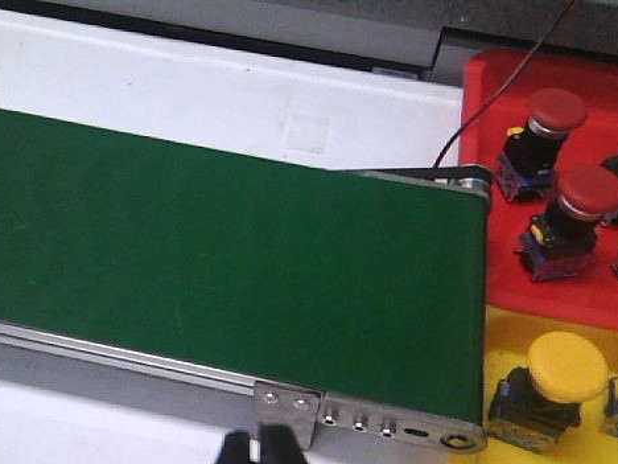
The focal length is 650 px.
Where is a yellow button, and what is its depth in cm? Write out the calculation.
Pixel: (567, 366)
Edges: (528, 367), (606, 367)
Apparent size = 606 − 528 = 78 px
Physical size ≈ 3.6 cm
Depth = focal length × physical size / apparent size = 650 × 3.6 / 78 = 30.0 cm
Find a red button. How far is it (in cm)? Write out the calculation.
Pixel: (557, 109)
Edges: (530, 110), (585, 110)
Apparent size = 585 − 530 = 55 px
Physical size ≈ 3.4 cm
Depth = focal length × physical size / apparent size = 650 × 3.4 / 55 = 40.2 cm
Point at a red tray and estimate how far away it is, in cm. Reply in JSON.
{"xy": [593, 298], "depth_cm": 43.1}
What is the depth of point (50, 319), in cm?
33.2
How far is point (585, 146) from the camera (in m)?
0.514
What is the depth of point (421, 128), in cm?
52.2
